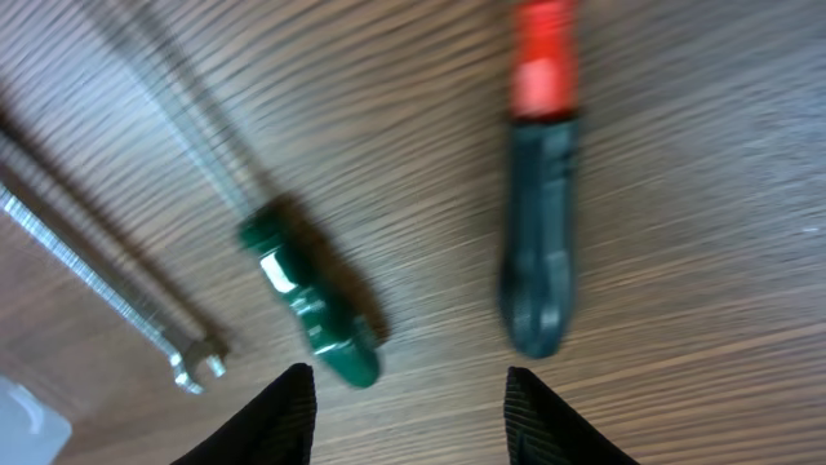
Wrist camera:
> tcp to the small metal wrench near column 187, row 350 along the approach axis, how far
Still 5.4 cm.
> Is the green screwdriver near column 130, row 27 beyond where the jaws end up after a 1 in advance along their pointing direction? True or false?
true
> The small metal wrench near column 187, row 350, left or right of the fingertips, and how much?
About 8.5 cm to the left.
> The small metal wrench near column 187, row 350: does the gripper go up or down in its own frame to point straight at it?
Move down.
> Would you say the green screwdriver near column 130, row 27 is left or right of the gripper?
That's left.
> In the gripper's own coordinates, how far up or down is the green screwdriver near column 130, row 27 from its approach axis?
The gripper should go 7.4 cm up.
